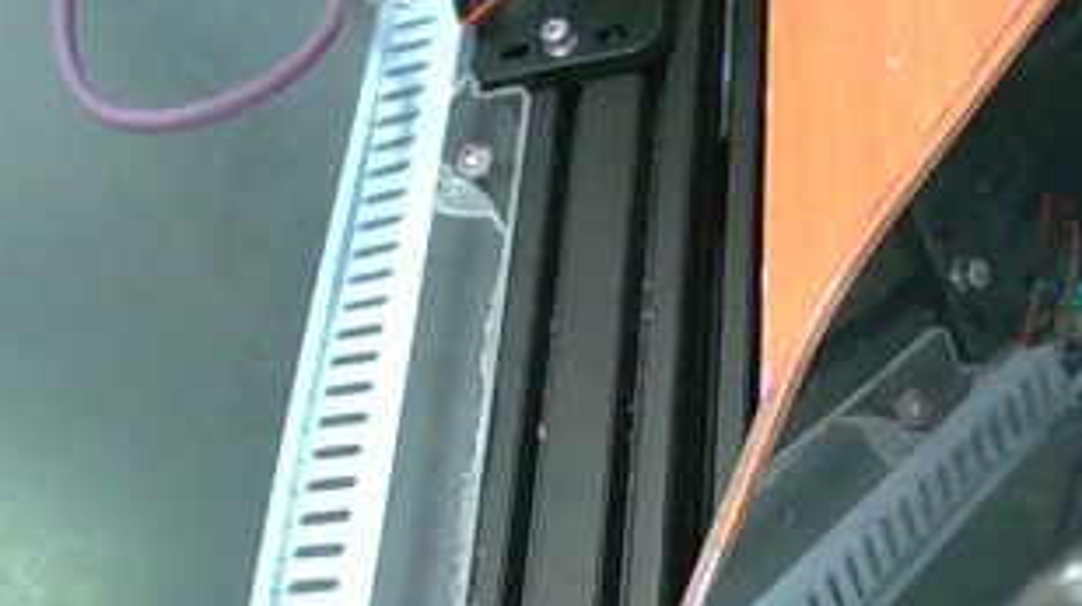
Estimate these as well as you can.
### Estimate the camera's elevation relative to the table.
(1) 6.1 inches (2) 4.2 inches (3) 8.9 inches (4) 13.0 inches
4

